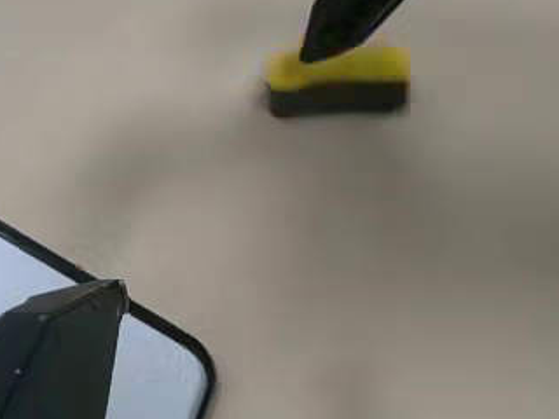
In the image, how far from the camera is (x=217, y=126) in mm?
351

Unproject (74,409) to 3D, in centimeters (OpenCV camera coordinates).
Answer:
(-2.4, 2.3, 8.0)

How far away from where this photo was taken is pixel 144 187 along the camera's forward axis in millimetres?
317

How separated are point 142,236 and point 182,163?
2.09 inches

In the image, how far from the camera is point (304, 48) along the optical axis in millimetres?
317

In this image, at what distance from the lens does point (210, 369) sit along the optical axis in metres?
0.217

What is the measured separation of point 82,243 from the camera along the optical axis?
293 millimetres

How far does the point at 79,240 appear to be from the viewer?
29.5cm

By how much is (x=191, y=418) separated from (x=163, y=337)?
0.092 ft

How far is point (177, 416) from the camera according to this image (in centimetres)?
19.5

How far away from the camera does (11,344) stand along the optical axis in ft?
0.232

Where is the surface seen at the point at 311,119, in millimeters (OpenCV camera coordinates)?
(16, -45, 350)

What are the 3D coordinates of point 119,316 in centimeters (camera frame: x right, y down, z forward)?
(-2.4, 1.6, 10.3)

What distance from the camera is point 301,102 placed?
35.9 centimetres
